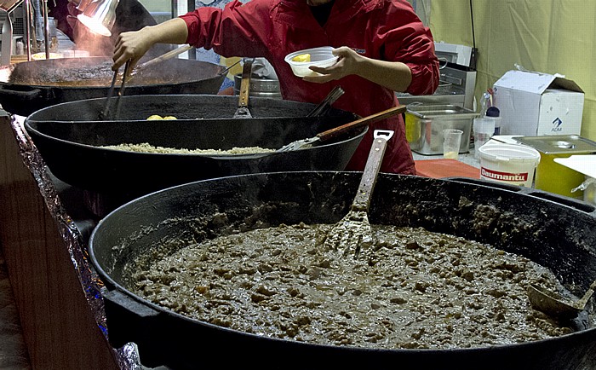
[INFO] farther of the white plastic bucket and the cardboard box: the cardboard box
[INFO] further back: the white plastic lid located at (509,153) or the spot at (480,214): the white plastic lid located at (509,153)
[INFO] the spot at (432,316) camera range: 186 cm
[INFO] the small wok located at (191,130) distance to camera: 245 cm
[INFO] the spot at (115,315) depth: 167 cm
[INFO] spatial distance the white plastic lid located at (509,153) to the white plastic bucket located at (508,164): 8 cm
